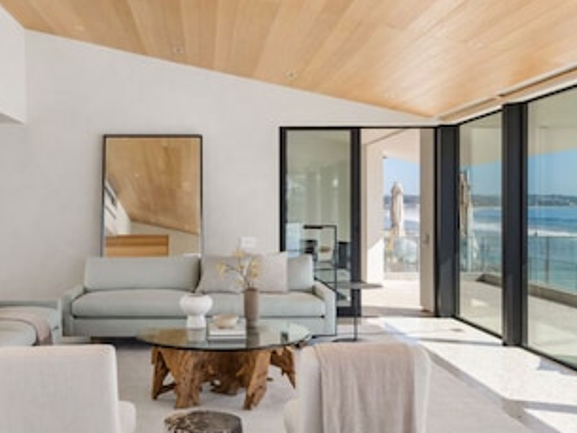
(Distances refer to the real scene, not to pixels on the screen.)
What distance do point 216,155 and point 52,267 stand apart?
233 centimetres

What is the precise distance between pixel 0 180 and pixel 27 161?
0.38 m

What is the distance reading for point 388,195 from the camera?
14003mm

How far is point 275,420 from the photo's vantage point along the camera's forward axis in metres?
4.30

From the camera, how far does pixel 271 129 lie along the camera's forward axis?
791 centimetres

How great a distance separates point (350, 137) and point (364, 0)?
367cm

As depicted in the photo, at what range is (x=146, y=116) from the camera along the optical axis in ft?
25.3

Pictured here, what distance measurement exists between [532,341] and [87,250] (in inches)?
187

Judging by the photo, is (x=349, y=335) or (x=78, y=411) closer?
(x=78, y=411)

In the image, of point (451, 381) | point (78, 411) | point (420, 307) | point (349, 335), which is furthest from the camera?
point (420, 307)

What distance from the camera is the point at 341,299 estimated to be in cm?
839

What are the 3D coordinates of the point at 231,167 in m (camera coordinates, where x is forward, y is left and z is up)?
(7.85, 0.68, 0.57)

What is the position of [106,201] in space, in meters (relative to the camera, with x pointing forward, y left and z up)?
(7.61, 2.11, 0.18)

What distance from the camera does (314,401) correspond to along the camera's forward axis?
276 centimetres

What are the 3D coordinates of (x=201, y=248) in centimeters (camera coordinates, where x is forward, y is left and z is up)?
(781, 103, -38)

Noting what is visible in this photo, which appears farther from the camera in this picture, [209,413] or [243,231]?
[243,231]

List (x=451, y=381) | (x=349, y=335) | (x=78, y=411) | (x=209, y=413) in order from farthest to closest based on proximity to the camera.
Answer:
(x=349, y=335) → (x=451, y=381) → (x=209, y=413) → (x=78, y=411)

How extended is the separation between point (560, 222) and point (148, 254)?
4.25 m

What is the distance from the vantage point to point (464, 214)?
7.99 m

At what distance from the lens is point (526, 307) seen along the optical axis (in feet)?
21.5

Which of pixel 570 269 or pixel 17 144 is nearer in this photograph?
pixel 570 269

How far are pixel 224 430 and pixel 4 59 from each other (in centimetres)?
548

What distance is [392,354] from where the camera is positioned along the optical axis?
276 cm
